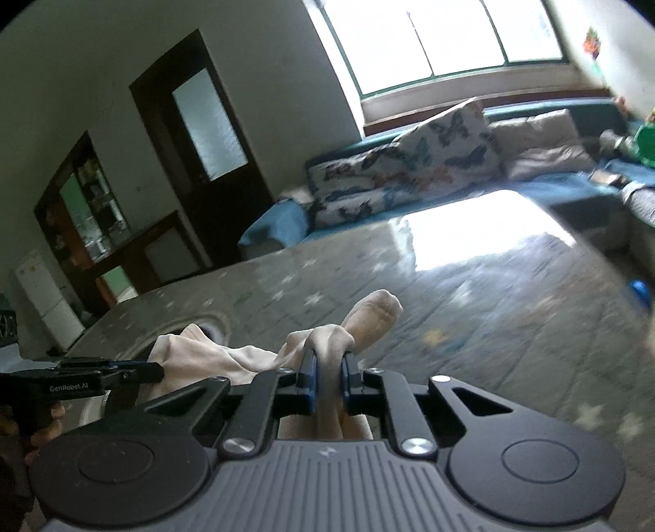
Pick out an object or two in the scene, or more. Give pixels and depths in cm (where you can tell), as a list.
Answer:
- dark door [201,135]: 235.8 cm
- garment [213,356]
- table [471,295]: 29.2 cm

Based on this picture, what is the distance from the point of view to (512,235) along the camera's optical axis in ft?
1.153

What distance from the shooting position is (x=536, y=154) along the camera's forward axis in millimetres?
1265

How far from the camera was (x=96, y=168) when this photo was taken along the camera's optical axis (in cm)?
243.0

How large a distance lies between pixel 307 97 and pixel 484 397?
2116 mm

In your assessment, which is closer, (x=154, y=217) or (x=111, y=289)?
(x=154, y=217)

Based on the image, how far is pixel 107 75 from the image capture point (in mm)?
1773

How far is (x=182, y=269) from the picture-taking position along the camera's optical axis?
109.12 inches

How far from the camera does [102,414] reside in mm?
349

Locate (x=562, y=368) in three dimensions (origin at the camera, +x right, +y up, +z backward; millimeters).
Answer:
(178, -65, -173)

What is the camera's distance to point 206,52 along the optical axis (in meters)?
1.648

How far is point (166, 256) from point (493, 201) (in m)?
2.957

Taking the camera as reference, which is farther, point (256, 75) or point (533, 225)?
point (256, 75)

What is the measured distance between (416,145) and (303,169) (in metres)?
0.825

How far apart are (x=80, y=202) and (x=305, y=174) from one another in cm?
377.5

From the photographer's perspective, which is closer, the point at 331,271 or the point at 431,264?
the point at 431,264

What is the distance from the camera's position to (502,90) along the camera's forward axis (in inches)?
70.03

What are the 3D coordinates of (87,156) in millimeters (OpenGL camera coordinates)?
(-2615, 1375, -2334)
